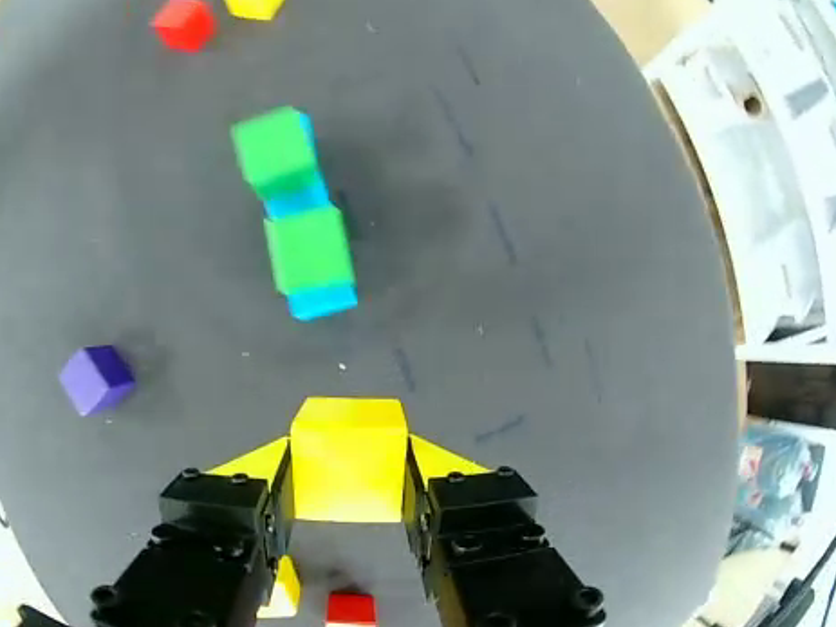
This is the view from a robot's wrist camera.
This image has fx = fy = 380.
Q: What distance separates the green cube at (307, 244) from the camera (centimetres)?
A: 15.0
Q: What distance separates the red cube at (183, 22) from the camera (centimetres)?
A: 18.5
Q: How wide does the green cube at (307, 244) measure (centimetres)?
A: 3.1
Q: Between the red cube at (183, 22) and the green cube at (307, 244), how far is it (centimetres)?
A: 19.8
